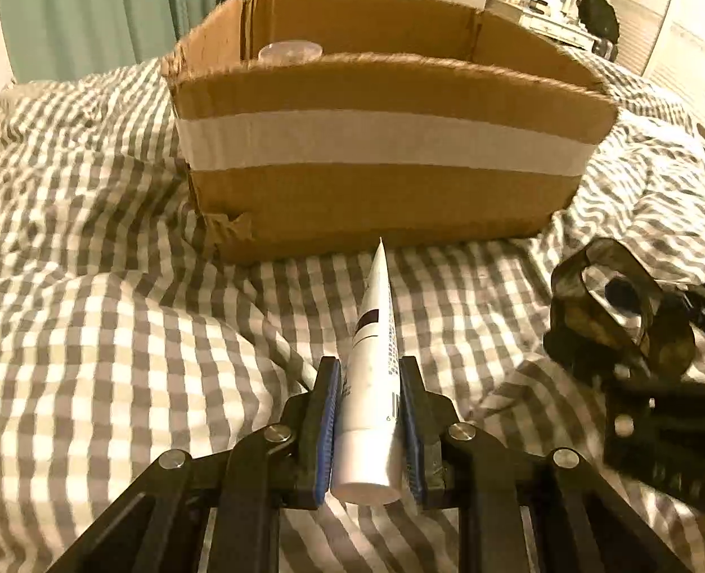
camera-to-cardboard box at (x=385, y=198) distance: 19.2 cm.
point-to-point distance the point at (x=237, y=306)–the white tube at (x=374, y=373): 13.4 cm.
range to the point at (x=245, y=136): 14.0 cm.
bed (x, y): (x=98, y=345)
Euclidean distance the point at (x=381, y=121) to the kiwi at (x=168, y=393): Not in the image.
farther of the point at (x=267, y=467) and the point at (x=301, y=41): The point at (x=301, y=41).
